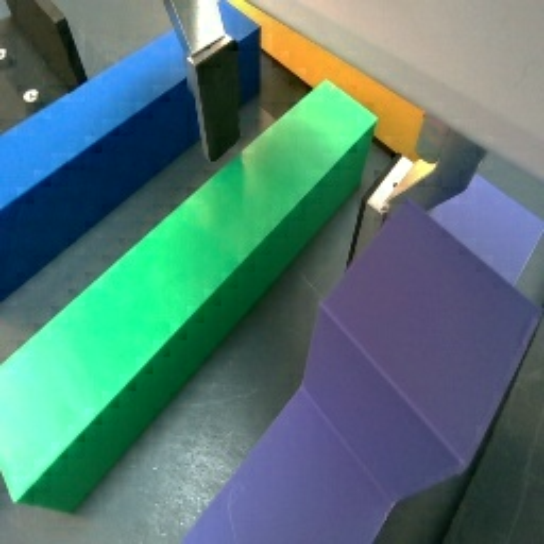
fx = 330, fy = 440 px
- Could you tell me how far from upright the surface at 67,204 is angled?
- 0°
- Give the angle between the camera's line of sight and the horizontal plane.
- 57°
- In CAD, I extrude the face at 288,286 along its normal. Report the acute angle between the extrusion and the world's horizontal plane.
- 90°
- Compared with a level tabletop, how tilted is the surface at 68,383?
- 1°
